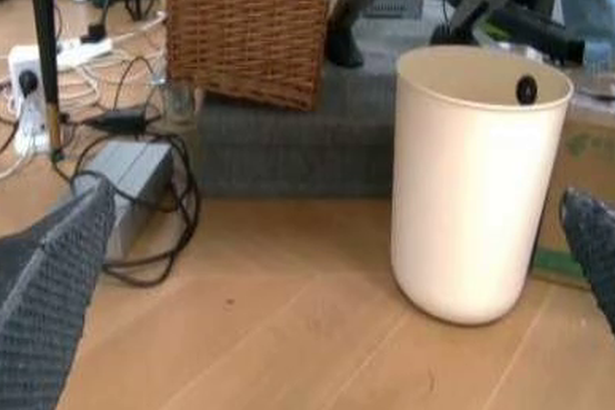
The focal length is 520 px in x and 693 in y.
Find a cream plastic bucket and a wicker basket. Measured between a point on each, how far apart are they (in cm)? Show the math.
Cream plastic bucket: at (474, 148), depth ≈ 61.5 cm
Wicker basket: at (245, 29), depth ≈ 95.2 cm
Offset in the image plane ≈ 35.1 cm
Depth offset = 95.2 - 61.5 = 33.7 cm
Distance = √(offset in the image plane² + depth offset²) = √(35.1² + 33.7²) = 48.7 cm
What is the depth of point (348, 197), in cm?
100.4
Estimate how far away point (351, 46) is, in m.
1.242
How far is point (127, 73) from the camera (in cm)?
156.4
